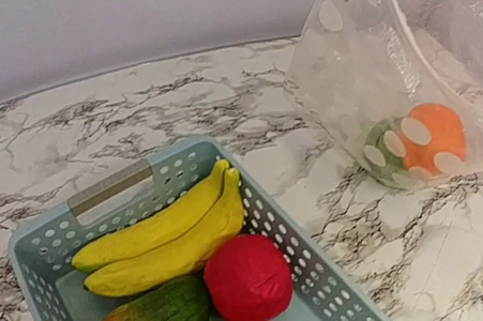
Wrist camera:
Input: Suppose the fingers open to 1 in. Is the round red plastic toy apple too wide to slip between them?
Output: Yes
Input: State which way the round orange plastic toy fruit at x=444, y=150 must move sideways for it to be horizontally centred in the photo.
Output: Left
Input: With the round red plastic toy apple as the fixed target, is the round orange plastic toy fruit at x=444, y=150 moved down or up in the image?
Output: Down
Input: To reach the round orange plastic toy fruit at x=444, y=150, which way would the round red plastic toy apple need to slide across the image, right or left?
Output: Right
